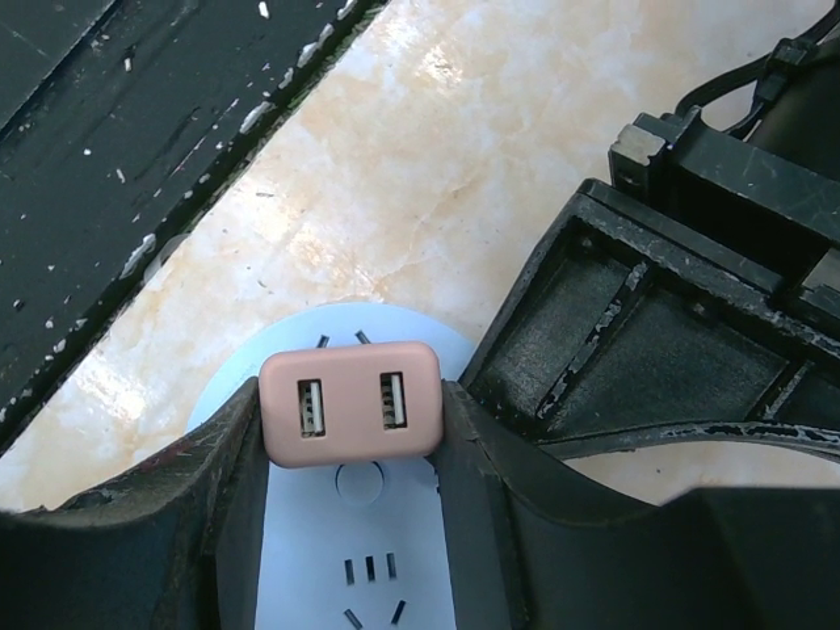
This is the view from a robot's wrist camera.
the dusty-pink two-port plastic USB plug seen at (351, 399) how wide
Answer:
~1.0 in
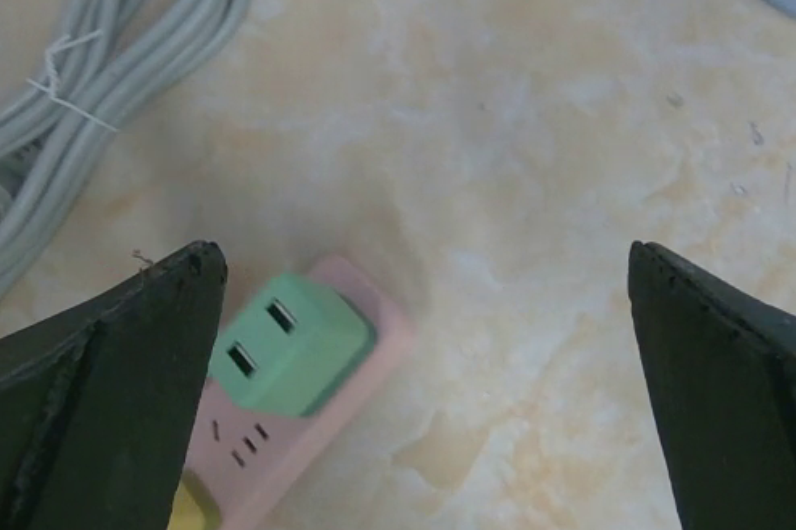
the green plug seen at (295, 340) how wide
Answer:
~1.8 in
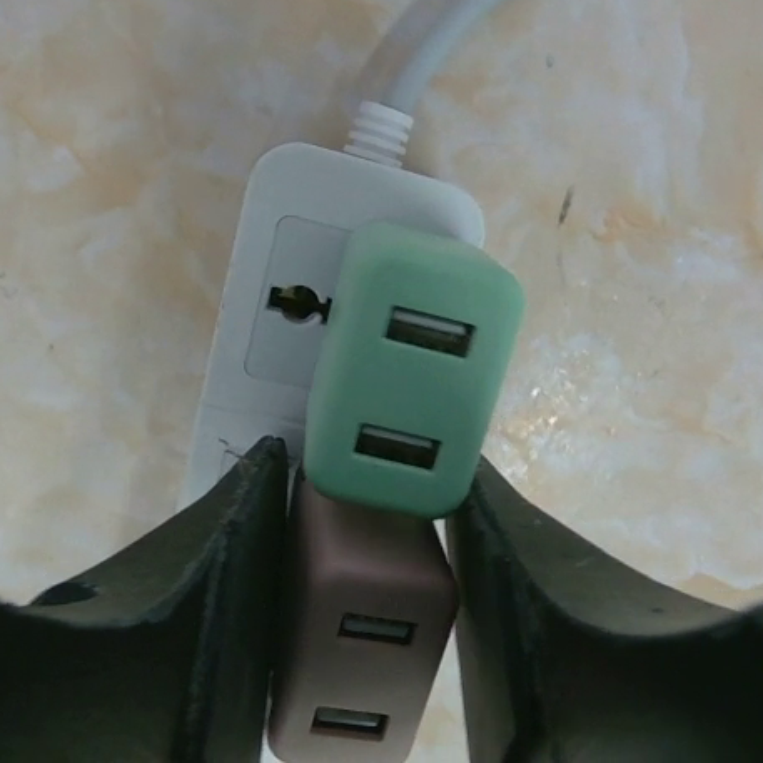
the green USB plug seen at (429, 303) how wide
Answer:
~1.1 in
